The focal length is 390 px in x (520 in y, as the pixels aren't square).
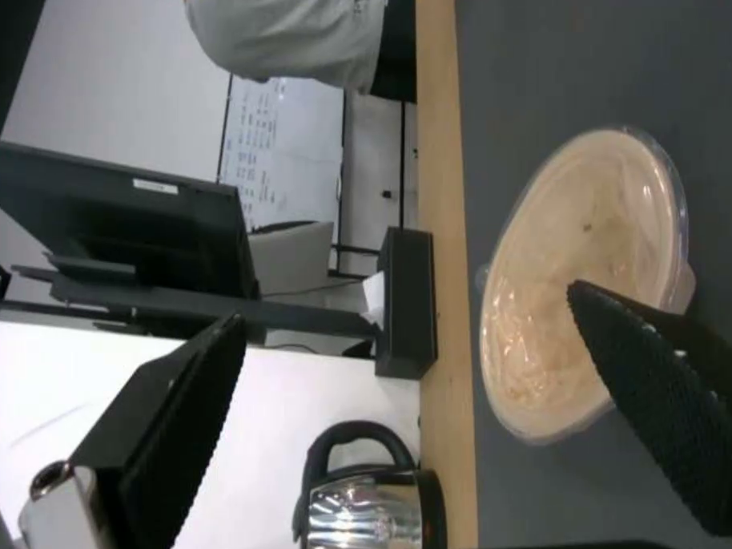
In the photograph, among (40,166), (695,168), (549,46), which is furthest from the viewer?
(40,166)

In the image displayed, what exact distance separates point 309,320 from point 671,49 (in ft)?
2.679

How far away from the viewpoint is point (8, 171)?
760 mm

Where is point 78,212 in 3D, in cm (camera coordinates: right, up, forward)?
(-60.6, 9.8, 82.4)

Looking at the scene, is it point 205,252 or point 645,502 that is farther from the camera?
point 205,252

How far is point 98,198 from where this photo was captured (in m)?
0.798

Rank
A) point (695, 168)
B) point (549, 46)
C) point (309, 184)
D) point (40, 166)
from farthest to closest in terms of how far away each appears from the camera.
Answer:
point (309, 184)
point (40, 166)
point (549, 46)
point (695, 168)

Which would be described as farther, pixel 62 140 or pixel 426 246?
pixel 62 140

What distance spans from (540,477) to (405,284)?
16.38 inches

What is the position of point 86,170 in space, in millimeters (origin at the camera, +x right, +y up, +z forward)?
(-542, 152, 758)

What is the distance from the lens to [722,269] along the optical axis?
233 mm

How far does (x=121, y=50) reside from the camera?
3.290m

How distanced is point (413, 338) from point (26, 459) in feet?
2.331

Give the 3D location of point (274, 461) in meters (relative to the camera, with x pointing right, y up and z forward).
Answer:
(-0.178, -0.275, 0.766)

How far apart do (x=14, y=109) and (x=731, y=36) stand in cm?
423.0

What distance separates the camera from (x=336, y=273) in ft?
9.931

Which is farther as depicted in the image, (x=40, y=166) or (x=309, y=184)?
(x=309, y=184)

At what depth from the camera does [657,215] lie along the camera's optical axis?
8.17 inches

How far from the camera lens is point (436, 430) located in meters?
0.698

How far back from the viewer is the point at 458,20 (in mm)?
763

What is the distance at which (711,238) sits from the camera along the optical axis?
0.241 metres

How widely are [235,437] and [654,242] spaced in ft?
2.403

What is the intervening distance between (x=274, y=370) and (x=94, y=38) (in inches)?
143.70
